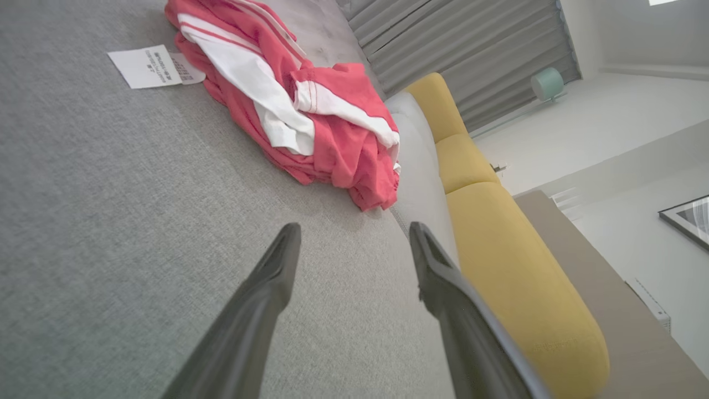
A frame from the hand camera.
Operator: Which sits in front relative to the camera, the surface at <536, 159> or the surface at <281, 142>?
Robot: the surface at <281, 142>
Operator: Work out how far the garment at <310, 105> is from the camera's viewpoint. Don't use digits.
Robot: twenty centimetres
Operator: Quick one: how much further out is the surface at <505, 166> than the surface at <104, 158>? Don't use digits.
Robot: two hundred eighteen centimetres
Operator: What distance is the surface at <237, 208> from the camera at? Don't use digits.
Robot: eighteen centimetres
